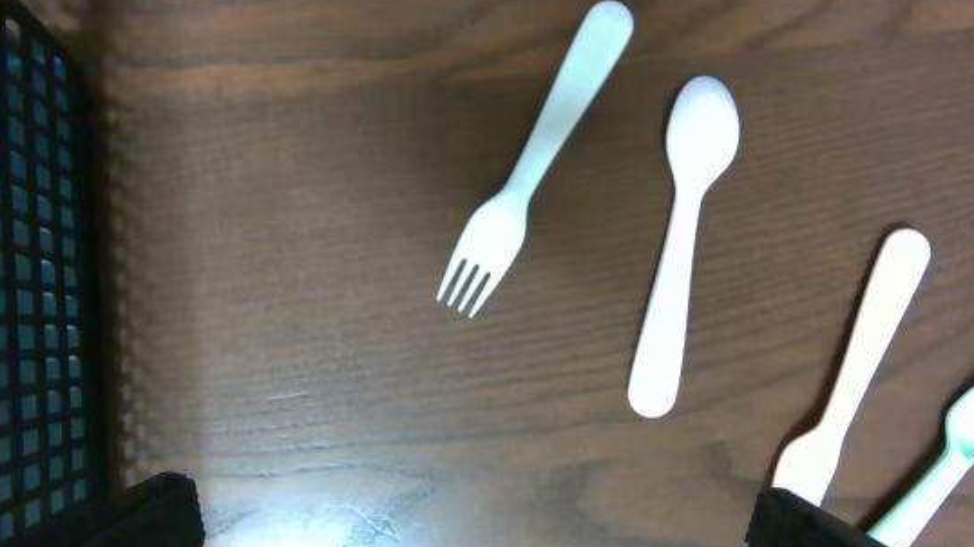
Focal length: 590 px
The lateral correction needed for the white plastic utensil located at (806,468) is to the right.
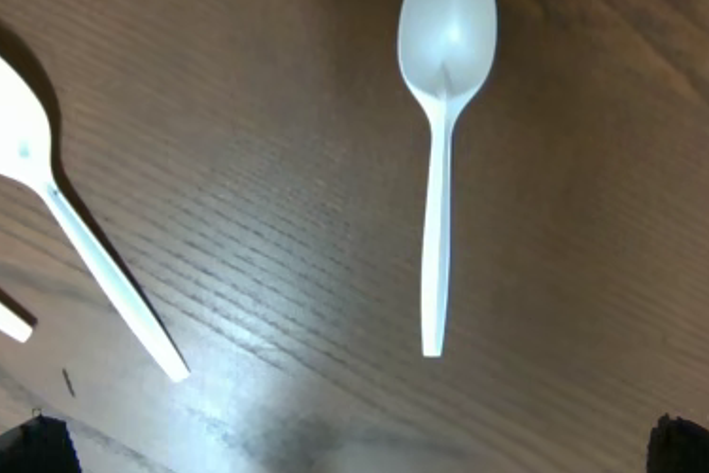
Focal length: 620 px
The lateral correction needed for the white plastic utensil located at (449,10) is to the right.
